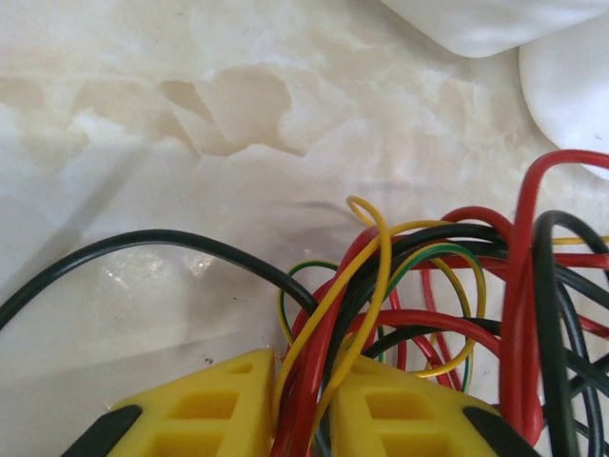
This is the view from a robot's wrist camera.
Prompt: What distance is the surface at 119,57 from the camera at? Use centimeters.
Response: Roughly 9.2 cm

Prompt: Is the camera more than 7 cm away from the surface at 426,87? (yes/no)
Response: Yes

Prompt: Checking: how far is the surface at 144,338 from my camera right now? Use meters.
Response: Roughly 0.091 m

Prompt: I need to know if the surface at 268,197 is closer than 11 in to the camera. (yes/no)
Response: Yes

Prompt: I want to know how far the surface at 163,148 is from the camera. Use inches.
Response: Roughly 3.8 in

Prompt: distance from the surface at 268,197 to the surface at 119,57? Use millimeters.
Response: Roughly 53 mm

